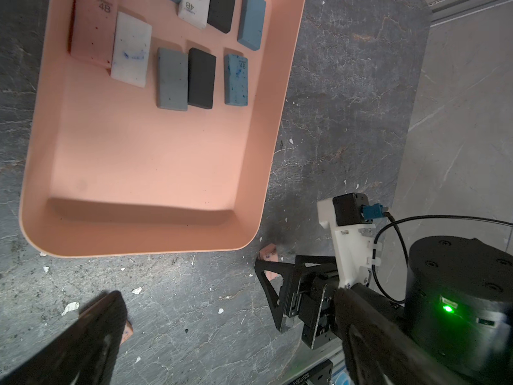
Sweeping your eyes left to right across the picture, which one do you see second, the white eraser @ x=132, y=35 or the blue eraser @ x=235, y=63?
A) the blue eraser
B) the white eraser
A

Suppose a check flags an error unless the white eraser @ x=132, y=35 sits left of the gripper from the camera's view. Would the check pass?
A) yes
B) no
A

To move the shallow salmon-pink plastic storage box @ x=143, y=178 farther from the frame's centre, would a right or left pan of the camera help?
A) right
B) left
A

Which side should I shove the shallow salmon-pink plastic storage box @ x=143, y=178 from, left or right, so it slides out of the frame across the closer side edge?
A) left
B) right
B

